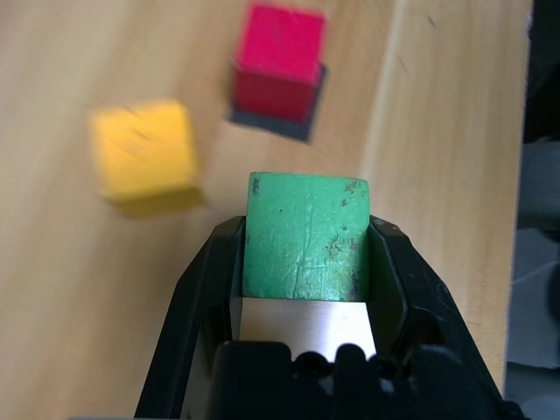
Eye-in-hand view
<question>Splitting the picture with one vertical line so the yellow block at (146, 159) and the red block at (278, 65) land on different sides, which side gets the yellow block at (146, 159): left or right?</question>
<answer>Left</answer>
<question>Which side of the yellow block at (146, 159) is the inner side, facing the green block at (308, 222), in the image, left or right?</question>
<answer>Right</answer>
